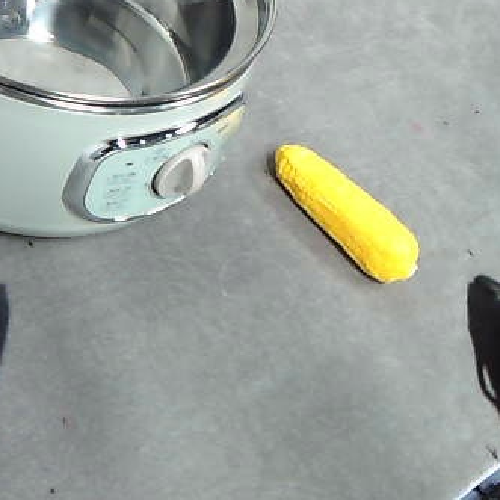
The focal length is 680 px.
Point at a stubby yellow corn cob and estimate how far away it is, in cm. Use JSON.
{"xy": [364, 227], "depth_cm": 49.1}
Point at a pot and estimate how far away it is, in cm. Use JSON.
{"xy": [55, 11], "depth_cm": 50.5}
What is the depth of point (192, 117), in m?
0.360
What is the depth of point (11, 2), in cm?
49.1
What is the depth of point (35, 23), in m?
0.511
